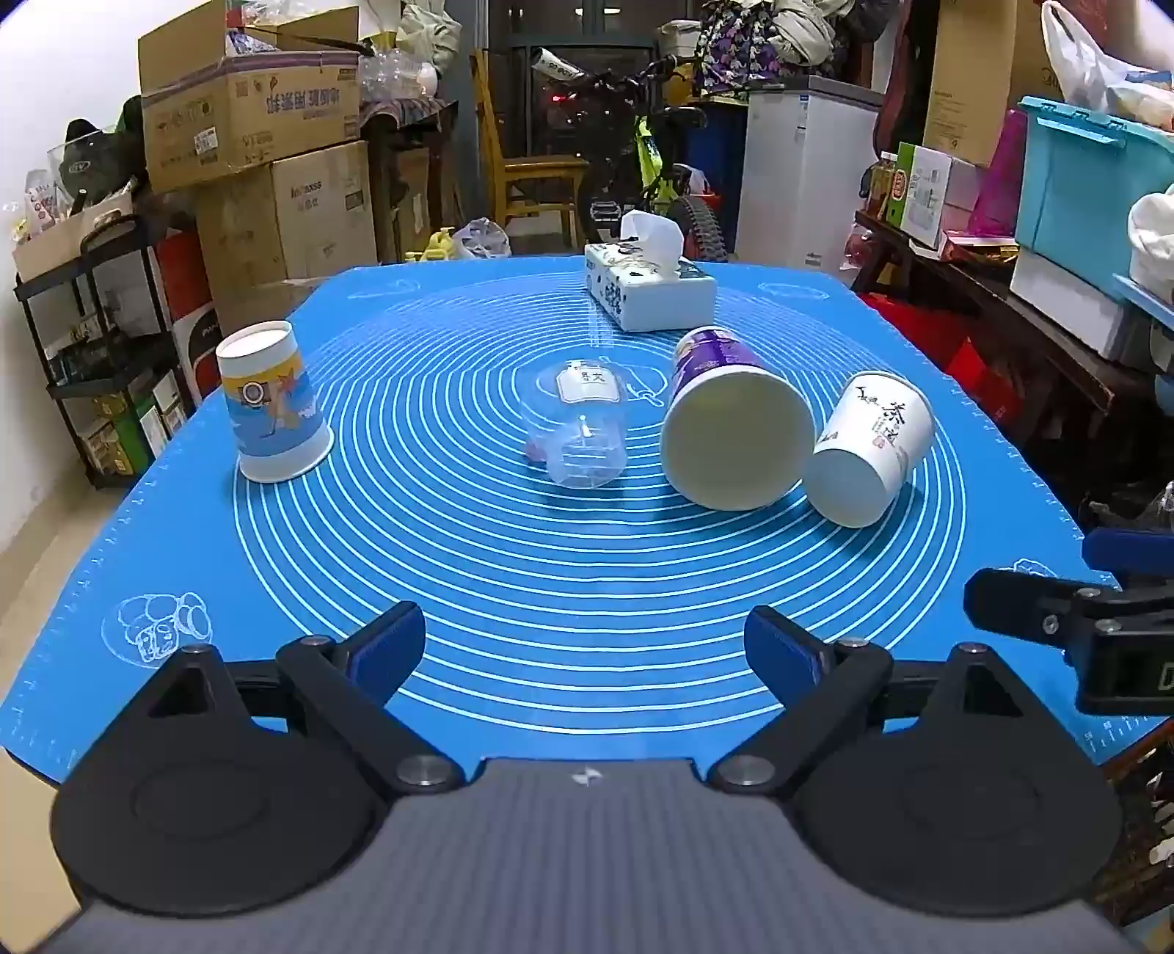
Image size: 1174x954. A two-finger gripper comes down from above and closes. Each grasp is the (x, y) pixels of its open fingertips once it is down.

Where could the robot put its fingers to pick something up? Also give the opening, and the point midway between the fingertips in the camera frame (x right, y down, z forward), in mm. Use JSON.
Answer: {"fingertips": [[525, 427], [644, 428]], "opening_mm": 64, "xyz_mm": [-2, -29, 297]}

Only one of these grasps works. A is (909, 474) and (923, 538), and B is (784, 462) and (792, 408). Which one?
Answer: B

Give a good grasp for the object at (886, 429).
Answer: [[817, 422], [944, 449]]

